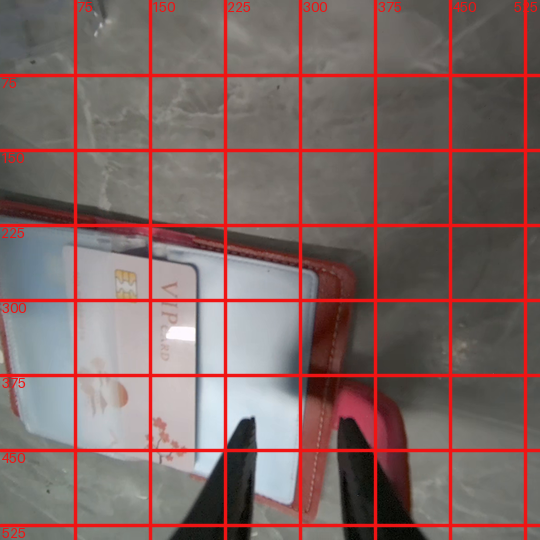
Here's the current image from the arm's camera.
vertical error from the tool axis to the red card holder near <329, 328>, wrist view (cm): 2.0 up
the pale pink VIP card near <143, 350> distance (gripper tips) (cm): 6.9
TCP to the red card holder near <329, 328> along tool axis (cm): 2.3
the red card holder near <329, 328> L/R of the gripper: right
